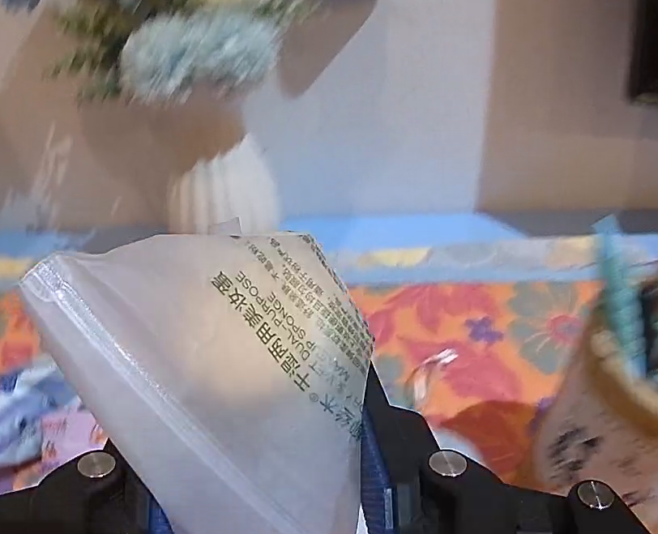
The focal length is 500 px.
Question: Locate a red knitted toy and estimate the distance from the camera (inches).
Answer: This photo doesn't show any red knitted toy.

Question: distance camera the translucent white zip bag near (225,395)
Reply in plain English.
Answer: 3.2 inches or so.

